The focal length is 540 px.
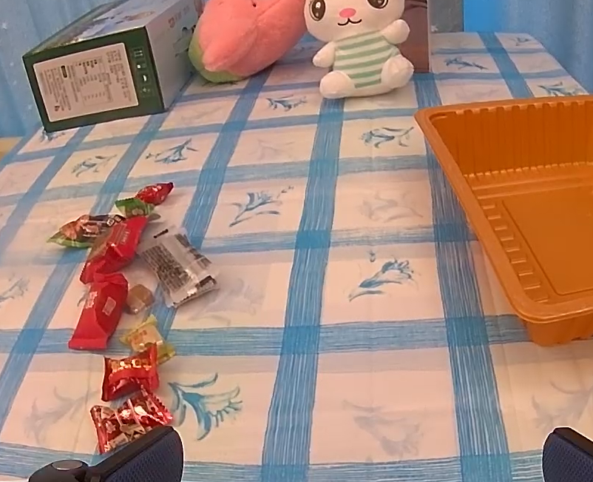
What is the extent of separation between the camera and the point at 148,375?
0.367m

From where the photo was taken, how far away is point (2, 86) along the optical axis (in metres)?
1.342

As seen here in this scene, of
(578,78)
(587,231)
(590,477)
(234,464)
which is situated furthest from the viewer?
(578,78)

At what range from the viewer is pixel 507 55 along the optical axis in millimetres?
757

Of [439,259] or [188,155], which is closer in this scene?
[439,259]

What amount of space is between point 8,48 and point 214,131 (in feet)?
3.196

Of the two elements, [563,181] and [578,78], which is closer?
[563,181]

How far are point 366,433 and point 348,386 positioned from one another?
3.9 cm

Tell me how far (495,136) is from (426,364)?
0.840ft

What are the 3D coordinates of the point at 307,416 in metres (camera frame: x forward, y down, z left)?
(0.335, 0.109, -0.006)

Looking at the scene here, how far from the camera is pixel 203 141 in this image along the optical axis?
2.120ft

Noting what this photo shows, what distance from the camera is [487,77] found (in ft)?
2.281

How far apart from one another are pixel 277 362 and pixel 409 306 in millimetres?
104

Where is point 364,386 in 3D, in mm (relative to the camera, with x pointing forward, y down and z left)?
(346, 93, -43)

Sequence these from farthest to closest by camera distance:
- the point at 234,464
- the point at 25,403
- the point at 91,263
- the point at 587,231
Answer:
the point at 91,263 → the point at 587,231 → the point at 25,403 → the point at 234,464

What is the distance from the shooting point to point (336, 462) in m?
0.306

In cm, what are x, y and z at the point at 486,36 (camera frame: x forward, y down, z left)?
(83.1, -34.3, -30.0)

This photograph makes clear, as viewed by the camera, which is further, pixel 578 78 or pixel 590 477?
pixel 578 78

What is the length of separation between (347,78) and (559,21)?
440 mm

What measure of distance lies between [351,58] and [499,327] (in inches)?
15.93

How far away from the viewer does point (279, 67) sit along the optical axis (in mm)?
810

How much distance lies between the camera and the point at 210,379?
37.1 centimetres

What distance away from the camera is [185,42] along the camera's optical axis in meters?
0.807
